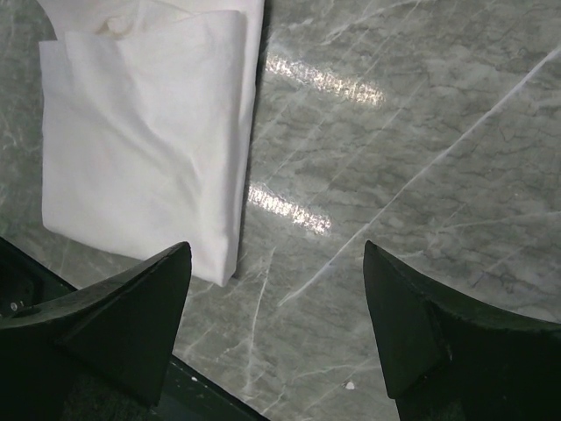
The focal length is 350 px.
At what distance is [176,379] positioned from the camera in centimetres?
33.0

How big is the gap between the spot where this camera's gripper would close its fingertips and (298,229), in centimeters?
11.7

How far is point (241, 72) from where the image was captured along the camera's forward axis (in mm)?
252

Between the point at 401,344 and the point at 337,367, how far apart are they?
0.193 meters

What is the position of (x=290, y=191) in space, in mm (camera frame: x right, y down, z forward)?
(2, -13, 264)

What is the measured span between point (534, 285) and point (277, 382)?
206 millimetres

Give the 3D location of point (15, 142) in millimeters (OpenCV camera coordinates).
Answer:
(-298, -73, 374)

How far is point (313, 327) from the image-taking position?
27.2 centimetres

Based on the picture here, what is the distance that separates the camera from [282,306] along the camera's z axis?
280 mm

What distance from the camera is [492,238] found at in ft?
0.715

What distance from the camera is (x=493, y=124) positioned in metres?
0.210

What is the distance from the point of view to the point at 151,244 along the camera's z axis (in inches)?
11.28

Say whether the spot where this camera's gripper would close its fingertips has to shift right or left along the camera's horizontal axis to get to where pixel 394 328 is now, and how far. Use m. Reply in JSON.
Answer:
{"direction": "right", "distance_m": 0.038}

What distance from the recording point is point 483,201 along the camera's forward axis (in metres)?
0.217

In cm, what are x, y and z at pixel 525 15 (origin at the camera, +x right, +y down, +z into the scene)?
(13.7, -11.1, 19.7)

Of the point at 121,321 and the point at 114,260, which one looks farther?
the point at 114,260

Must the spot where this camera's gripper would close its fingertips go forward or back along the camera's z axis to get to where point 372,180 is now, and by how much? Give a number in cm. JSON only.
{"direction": "forward", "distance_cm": 9.1}

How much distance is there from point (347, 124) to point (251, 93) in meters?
0.076

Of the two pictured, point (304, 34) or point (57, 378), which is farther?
point (304, 34)

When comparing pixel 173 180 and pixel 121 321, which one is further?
pixel 173 180

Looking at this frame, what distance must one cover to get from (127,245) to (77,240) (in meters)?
0.074

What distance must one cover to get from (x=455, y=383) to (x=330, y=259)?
0.633ft

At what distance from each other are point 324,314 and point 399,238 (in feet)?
0.273

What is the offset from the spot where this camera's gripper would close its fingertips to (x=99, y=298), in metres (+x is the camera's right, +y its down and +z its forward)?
(-0.041, 0.004, -0.064)

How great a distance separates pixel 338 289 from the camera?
26.0 centimetres

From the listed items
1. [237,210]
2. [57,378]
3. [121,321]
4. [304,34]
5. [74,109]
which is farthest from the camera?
[74,109]

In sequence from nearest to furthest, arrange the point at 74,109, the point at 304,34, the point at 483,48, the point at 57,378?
1. the point at 57,378
2. the point at 483,48
3. the point at 304,34
4. the point at 74,109
